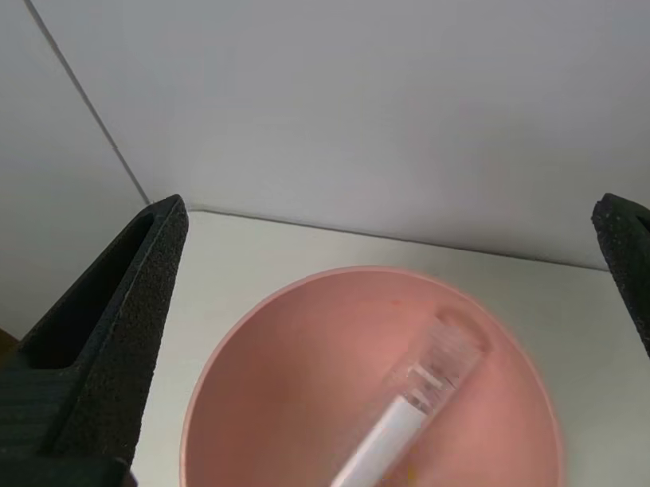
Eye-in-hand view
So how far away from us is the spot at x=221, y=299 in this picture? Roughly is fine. Around 332 millimeters.
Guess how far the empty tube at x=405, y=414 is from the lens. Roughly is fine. Around 230 millimeters.
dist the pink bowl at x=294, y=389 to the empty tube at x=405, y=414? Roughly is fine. Around 66 millimeters.
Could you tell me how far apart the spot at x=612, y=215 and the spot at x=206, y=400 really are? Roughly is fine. Around 178 millimeters.
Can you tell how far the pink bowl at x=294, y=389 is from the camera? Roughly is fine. Around 271 millimeters.
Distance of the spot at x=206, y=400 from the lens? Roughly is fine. Around 224 millimeters.
